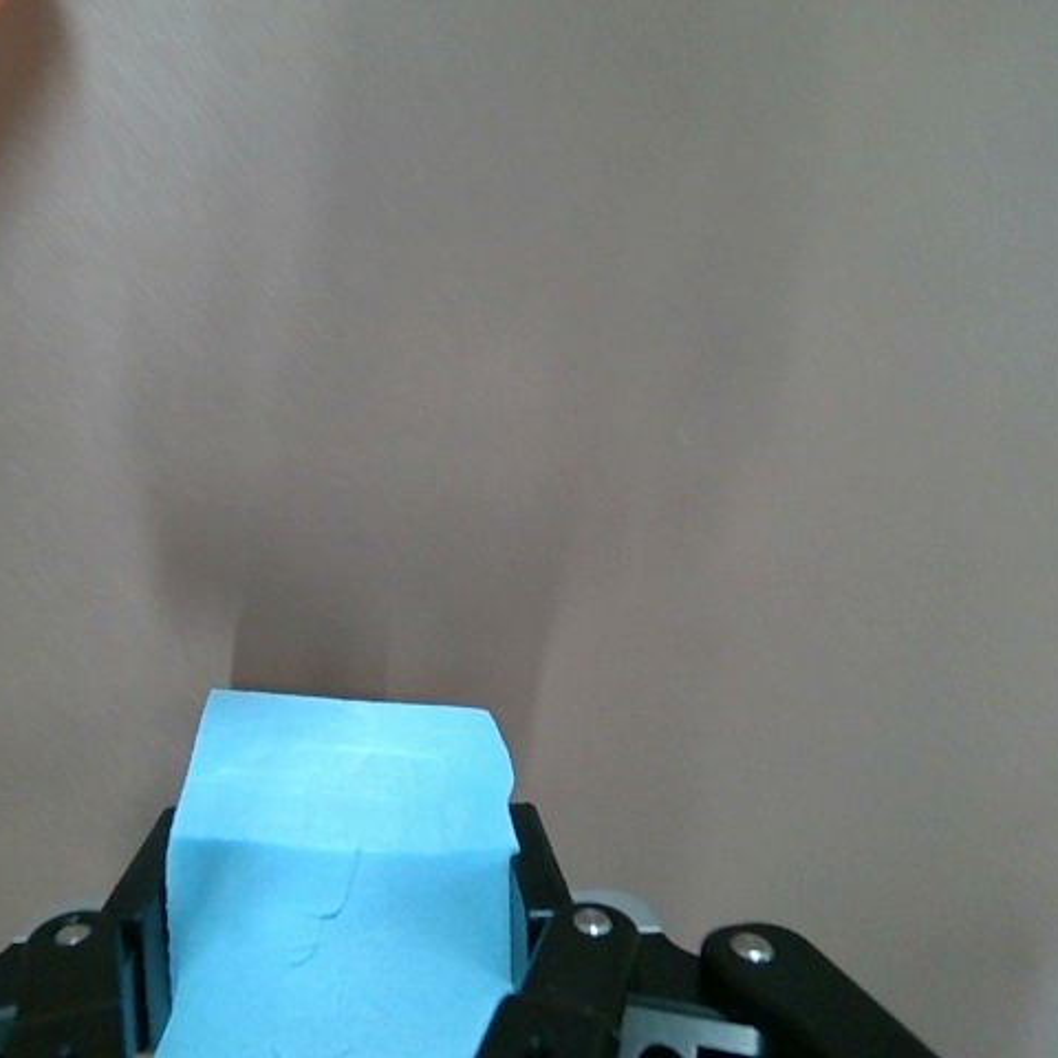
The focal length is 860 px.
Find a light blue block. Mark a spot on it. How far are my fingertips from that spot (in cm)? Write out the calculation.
Where the fingertips would meet: at (350, 843), depth ≈ 16.4 cm
Light blue block: at (344, 843), depth ≈ 12.7 cm
Forward = object depth - fingertip depth = 12.7 - 16.4 = -3.7 cm
Right of the fingertips ≈ 0.2 cm
Down from the fingertips ≈ -1.3 cm
Straight-line distance = √(forward² + right² + down²) = √((-3.7)² + 0.2² + (-1.3)²) = 3.9 cm
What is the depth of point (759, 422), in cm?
20.2
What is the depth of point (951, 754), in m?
0.22
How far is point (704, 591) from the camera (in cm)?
20.8
